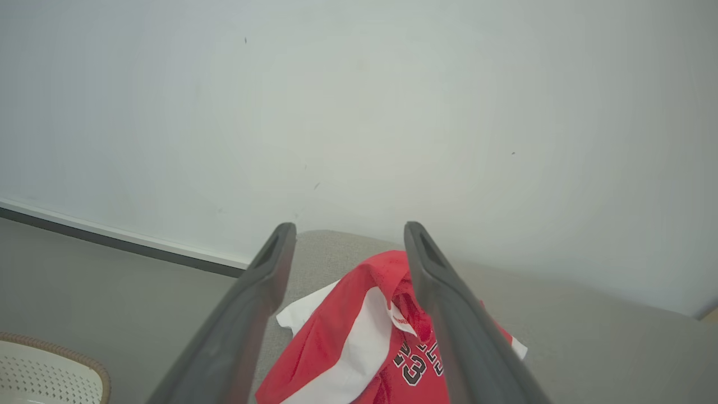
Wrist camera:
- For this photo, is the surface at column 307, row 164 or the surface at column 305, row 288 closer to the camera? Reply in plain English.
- The surface at column 305, row 288 is closest.
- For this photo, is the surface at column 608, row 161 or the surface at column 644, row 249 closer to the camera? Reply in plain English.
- The surface at column 608, row 161 is closest.
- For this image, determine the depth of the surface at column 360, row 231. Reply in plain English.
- It's roughly 66.2 centimetres from the lens.
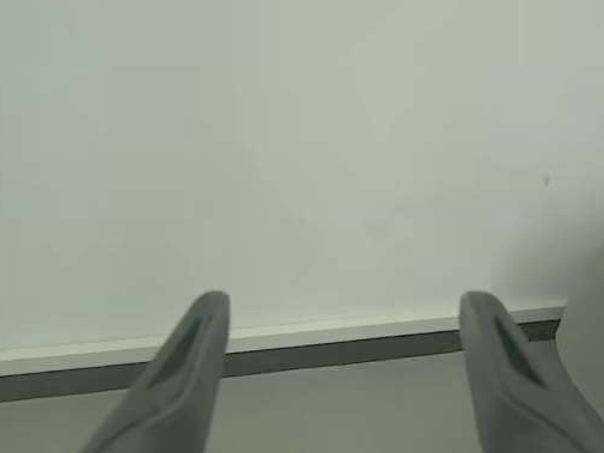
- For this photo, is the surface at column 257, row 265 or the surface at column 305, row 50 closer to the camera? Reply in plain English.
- The surface at column 305, row 50 is closest.
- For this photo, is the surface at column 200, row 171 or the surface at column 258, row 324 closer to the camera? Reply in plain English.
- The surface at column 200, row 171 is closest.
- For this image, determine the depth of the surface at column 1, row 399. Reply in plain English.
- It's roughly 61.1 centimetres from the lens.
